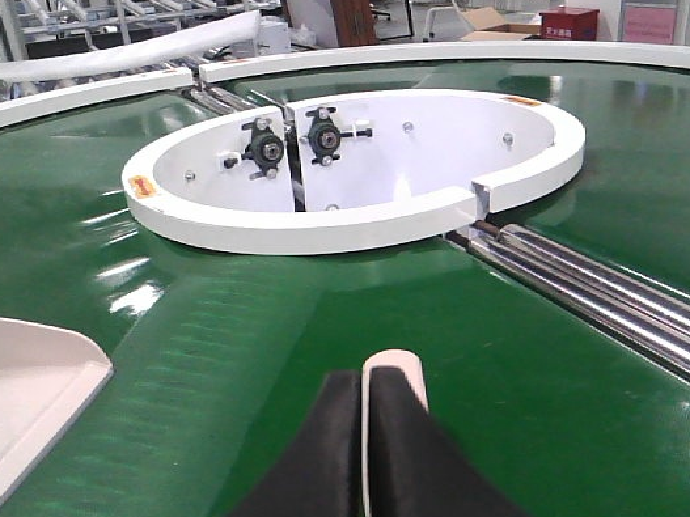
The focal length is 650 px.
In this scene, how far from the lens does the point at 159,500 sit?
0.401 m

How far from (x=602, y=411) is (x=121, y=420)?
1.101 ft

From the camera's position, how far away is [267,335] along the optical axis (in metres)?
0.553

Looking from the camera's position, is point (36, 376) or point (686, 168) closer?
point (36, 376)

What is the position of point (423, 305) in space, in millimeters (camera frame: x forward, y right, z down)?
(574, 70, 42)

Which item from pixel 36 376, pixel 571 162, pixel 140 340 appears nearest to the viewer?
pixel 36 376

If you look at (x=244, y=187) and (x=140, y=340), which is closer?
(x=140, y=340)

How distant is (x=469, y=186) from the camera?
2.364 ft

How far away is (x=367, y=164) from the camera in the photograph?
118.8 centimetres

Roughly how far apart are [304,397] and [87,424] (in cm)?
15.6

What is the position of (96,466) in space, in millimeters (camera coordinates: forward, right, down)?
(432, -163, 137)

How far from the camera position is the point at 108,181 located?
0.956 metres

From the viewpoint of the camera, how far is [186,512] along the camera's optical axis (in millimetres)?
391

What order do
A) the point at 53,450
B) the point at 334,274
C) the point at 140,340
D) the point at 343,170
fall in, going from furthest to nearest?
the point at 343,170
the point at 334,274
the point at 140,340
the point at 53,450

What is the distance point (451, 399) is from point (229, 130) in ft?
2.404

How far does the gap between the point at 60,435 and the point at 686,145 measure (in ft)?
2.821

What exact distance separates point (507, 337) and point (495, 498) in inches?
17.79

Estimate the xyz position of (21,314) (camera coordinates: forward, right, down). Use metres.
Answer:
(0.622, -0.305, 0.053)

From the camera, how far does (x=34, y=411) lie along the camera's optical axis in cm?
48.6

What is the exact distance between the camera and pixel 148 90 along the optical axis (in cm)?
149.0

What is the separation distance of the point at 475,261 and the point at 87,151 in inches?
29.78

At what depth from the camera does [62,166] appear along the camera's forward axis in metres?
1.041

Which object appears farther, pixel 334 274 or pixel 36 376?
pixel 334 274
